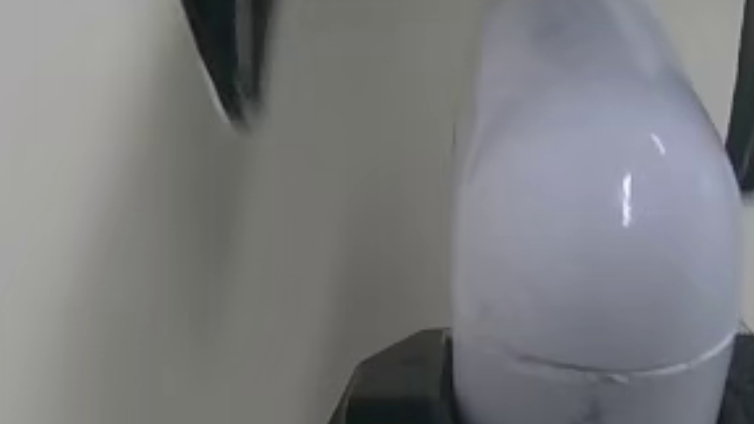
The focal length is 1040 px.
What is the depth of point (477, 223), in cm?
6.8
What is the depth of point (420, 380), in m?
0.078
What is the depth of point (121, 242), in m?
0.182
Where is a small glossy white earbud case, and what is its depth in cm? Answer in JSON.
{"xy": [592, 323], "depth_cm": 6.4}
